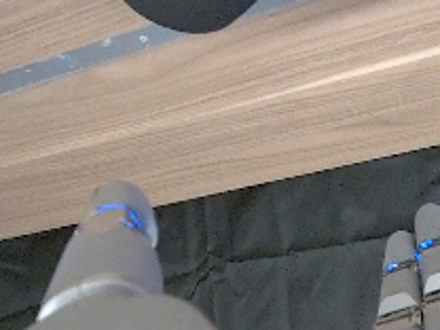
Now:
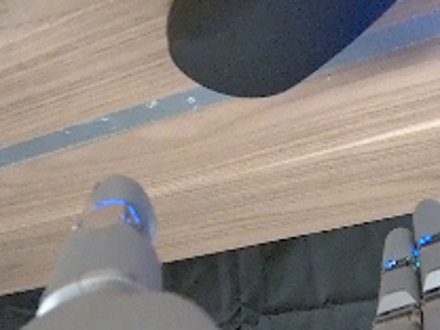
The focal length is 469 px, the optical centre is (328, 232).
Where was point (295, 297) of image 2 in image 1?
[260, 244]
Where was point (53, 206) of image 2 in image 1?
[18, 148]
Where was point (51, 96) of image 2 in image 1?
[9, 32]
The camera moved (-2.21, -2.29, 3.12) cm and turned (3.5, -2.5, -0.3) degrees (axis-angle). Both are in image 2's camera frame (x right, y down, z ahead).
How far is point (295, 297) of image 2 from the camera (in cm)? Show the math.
Same point in image 1: (260, 244)
Lens distortion: small, but non-square pixels can throw off triangulation
Depth by eye ≈ 60.9 cm
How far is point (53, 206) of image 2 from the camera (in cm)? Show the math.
Same point in image 1: (18, 148)
Lens distortion: small, but non-square pixels can throw off triangulation
Depth by eye ≈ 39.4 cm
